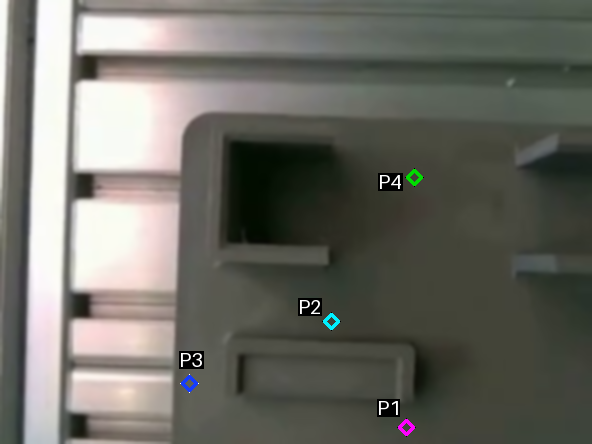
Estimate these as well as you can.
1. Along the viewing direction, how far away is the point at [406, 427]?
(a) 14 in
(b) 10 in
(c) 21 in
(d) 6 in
b
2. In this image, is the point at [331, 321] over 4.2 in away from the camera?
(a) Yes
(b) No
a
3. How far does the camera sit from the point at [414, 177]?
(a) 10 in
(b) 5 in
a
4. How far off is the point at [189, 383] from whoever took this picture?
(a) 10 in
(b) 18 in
a
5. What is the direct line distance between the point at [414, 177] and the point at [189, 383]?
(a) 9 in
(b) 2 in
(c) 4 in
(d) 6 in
c
